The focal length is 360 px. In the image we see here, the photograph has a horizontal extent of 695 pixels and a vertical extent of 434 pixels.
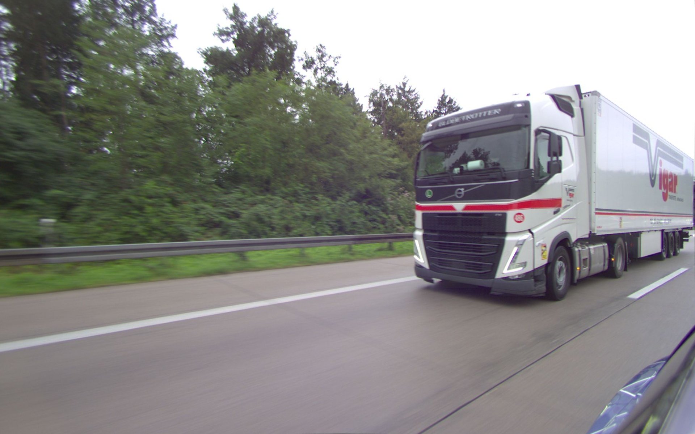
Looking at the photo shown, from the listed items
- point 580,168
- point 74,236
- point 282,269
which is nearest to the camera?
point 580,168

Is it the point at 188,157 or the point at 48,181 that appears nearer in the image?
the point at 48,181

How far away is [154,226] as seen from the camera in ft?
38.5

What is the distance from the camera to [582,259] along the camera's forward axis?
7.09 metres

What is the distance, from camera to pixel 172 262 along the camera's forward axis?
31.2 ft

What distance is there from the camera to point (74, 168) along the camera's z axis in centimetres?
1332

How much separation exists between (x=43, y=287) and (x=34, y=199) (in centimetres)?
616

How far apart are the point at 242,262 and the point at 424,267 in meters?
4.91

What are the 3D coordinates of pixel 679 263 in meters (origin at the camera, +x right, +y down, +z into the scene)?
(10.43, 1.52, 11.13)

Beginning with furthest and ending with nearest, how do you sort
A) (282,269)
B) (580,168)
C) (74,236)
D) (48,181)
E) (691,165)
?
(691,165)
(48,181)
(74,236)
(282,269)
(580,168)

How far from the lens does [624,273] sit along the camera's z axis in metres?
8.83

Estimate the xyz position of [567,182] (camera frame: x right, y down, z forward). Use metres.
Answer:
(4.07, -0.53, 6.51)

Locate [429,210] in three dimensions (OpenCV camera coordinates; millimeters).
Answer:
(1762, -47, 7343)

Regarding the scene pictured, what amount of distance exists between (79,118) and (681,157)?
22.6 m

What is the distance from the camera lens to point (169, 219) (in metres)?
12.2

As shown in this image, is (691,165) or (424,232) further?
(691,165)

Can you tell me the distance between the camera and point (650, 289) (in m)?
7.18

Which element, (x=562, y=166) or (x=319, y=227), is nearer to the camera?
(x=562, y=166)

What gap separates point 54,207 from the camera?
38.2 feet

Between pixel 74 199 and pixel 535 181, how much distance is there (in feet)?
45.7

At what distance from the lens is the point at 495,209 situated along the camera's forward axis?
6189mm

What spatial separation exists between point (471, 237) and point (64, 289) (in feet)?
25.0

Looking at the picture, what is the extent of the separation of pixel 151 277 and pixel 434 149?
6668 millimetres
